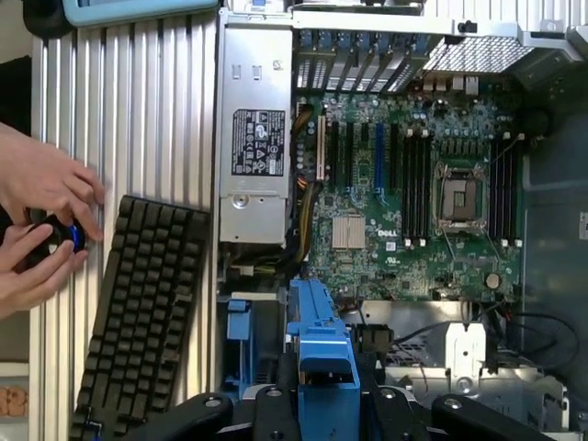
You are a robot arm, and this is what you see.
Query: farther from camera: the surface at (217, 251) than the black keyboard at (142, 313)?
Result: nope
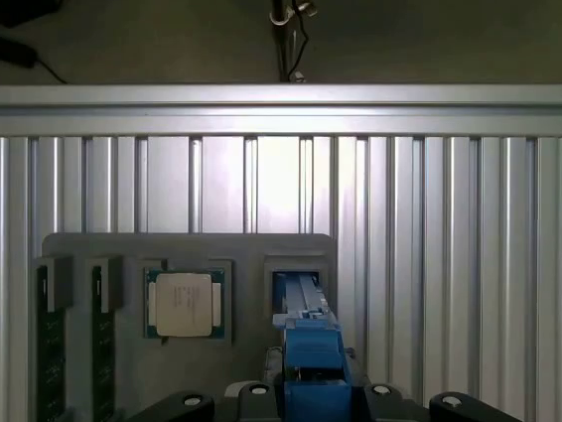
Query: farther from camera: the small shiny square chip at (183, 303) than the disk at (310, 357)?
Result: yep
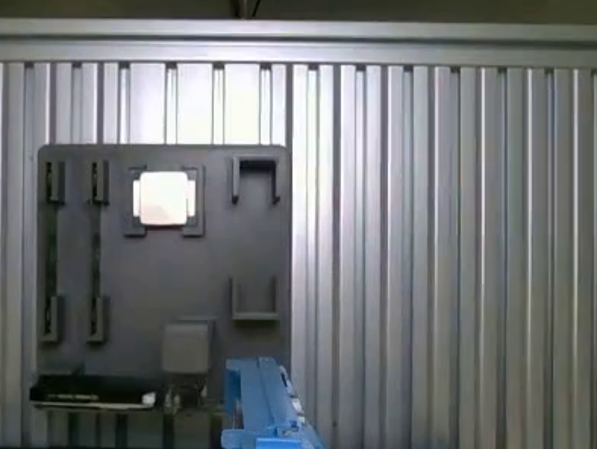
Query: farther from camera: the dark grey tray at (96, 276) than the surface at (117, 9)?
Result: nope
